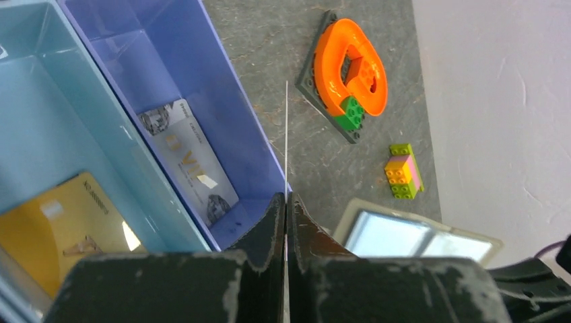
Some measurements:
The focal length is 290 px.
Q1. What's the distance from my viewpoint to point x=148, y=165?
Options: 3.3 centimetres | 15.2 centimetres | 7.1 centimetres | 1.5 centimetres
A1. 15.2 centimetres

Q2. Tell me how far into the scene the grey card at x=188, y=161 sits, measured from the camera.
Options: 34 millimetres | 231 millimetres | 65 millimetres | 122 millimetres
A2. 231 millimetres

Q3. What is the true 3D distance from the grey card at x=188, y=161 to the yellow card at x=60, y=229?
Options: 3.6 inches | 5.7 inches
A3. 3.6 inches

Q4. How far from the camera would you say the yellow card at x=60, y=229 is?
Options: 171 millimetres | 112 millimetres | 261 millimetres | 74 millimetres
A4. 171 millimetres

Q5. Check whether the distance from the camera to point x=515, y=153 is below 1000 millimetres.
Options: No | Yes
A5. Yes

